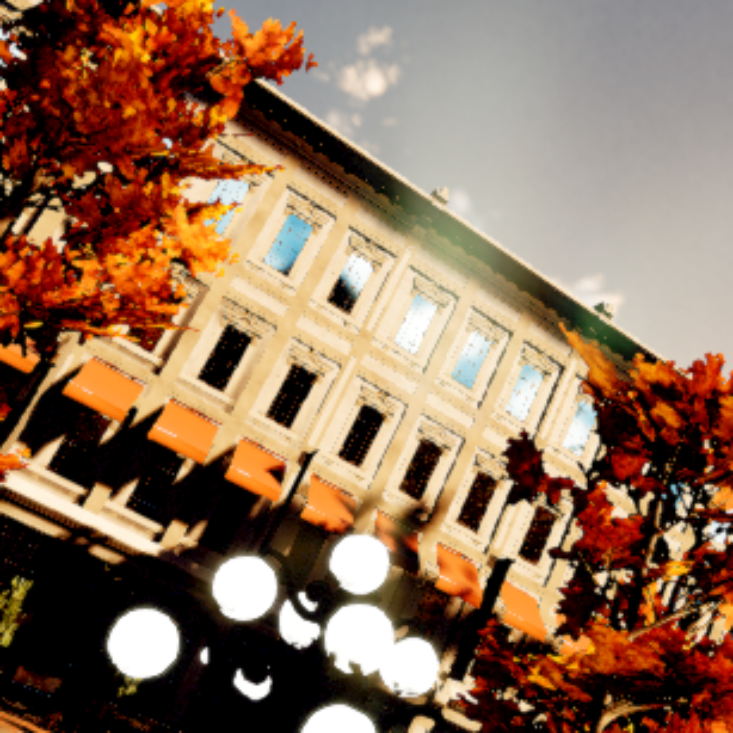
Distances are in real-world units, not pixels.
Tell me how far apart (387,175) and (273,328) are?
438cm

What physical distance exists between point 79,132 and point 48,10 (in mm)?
1518

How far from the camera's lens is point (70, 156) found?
9.69 meters

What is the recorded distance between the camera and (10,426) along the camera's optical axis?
14.9m

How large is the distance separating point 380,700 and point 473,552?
12.8ft

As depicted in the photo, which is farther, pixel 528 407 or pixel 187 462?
pixel 528 407

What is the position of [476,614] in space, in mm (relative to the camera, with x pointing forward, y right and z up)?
(16452, 2489, -5601)

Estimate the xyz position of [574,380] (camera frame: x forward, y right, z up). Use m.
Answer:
(19.28, 5.32, -0.44)

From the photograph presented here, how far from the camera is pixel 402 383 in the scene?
17.6 m

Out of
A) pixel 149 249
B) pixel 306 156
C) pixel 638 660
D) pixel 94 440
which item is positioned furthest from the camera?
pixel 306 156

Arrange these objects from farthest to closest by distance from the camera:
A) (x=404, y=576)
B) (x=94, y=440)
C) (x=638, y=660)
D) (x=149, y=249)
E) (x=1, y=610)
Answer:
(x=404, y=576)
(x=94, y=440)
(x=1, y=610)
(x=149, y=249)
(x=638, y=660)

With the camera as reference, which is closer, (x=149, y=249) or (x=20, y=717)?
(x=149, y=249)

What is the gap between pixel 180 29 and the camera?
9.48 metres

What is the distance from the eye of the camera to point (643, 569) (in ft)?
38.8

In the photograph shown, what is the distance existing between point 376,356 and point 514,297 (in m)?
4.02

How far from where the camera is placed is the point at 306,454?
16172mm

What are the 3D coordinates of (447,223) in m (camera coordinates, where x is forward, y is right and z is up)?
(18.33, 1.95, 3.23)

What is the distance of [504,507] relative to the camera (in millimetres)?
17732

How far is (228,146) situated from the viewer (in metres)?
17.6

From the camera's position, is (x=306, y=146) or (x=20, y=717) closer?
(x=20, y=717)

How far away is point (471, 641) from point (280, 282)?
29.3ft

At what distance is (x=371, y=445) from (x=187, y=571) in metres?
4.86

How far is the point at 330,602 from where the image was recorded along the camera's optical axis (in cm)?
301
